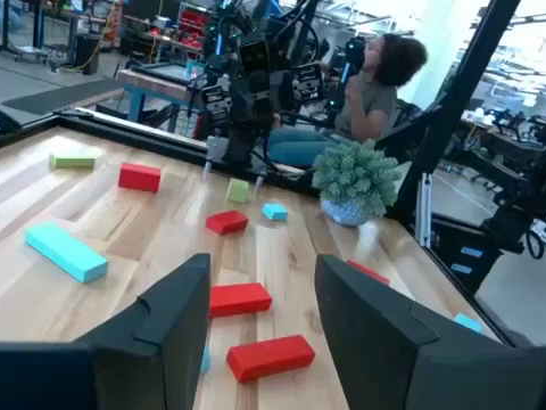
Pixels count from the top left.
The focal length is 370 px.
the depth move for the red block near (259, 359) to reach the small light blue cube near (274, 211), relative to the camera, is farther
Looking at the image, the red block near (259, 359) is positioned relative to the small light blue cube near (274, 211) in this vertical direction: down.
